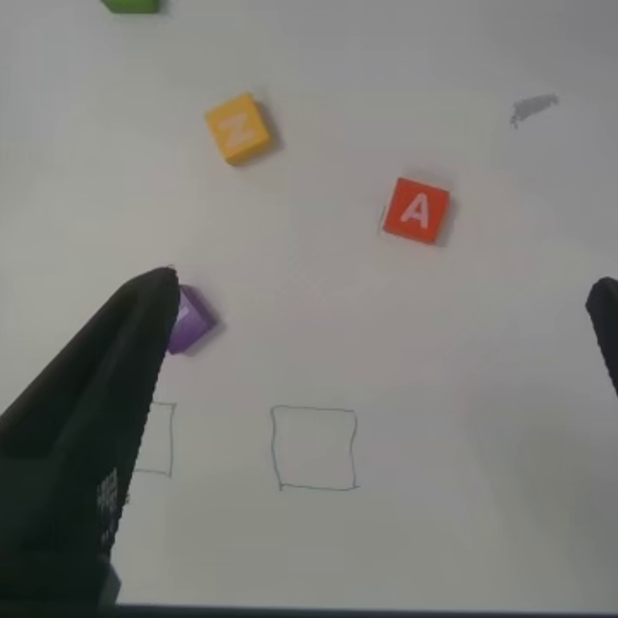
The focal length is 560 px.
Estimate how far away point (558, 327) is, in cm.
31.9
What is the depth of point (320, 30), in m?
0.328
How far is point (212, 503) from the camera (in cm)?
33.4
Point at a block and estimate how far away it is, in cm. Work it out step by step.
Location: (237, 127)
Edge pixels: (226, 104), (252, 155)
Span in pixels = √((252 - 226)² + (155 - 104)²) = 57 px
Physical span ≈ 3.2 cm
Depth = focal length · physical span / span in pixels = 560 · 3.2 / 57 = 31.4 cm
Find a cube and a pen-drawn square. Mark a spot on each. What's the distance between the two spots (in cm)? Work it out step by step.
Cube: at (421, 199), depth ≈ 30.9 cm
Pen-drawn square: at (315, 431), depth ≈ 32.9 cm
Gap in the image plane ≈ 14.5 cm
Depth gap = 32.9 - 30.9 = 2.0 cm
Distance = √(gap in the image plane² + depth gap²) = √(14.5² + 2.0²) = 14.6 cm
